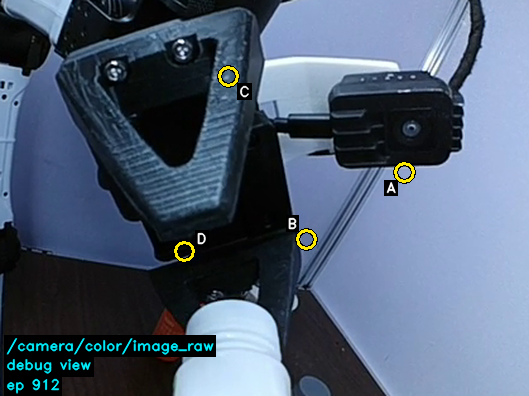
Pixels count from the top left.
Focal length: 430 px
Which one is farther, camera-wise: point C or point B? Point B.
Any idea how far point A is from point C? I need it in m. About 0.89 metres.
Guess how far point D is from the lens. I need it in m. About 0.18 metres.
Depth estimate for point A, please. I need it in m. About 0.94 metres.
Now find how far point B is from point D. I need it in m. About 0.86 metres.
